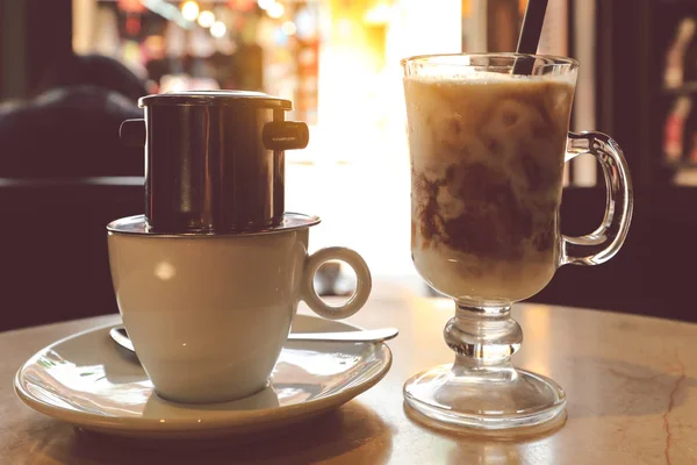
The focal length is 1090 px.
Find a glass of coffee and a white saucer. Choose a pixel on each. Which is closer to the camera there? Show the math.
Glass of coffee: at (496, 221), depth: about 46.7 cm
White saucer: at (141, 413), depth: about 41.9 cm
Comparison: 41.9 < 46.7
Answer: white saucer
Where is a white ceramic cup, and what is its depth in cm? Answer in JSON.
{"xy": [220, 305], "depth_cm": 42.7}
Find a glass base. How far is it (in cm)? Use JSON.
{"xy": [484, 398], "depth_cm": 46.2}
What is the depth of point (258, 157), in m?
0.436
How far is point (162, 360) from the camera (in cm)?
43.6
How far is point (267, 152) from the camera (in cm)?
44.1
